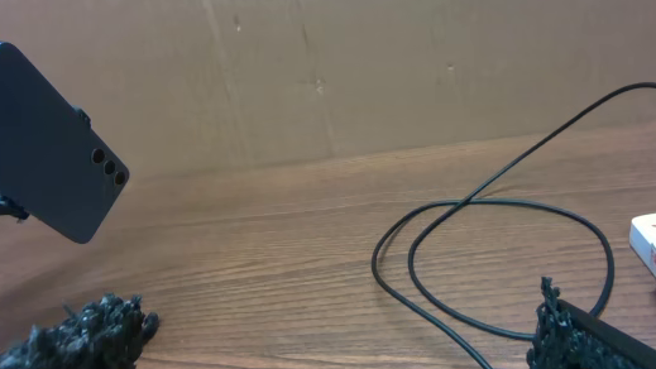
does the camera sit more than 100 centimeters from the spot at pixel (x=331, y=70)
No

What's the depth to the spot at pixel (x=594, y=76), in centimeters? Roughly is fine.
52 centimeters

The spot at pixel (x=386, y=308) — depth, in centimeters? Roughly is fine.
35 centimeters

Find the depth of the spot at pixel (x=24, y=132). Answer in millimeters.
279 millimeters

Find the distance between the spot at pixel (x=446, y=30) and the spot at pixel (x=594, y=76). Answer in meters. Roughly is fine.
0.20 meters

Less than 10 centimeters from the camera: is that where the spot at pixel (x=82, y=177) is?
No

